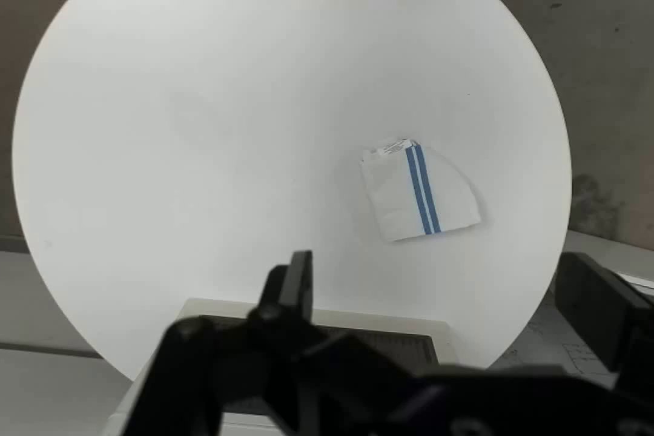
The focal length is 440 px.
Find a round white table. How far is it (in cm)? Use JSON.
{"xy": [173, 151], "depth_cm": 69.2}
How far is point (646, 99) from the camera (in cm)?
136.9
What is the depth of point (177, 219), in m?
0.731
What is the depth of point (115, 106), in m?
0.671
